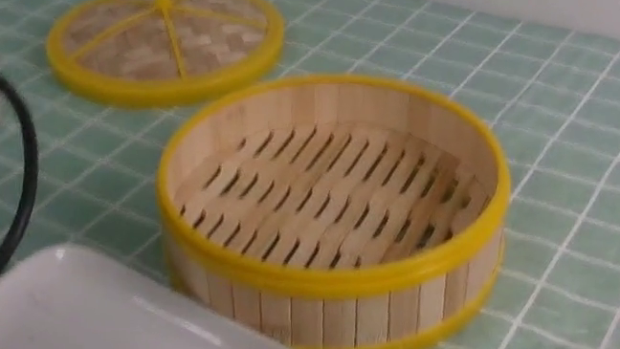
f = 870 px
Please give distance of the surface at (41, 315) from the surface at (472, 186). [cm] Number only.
24.3
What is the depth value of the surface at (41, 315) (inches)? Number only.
17.5
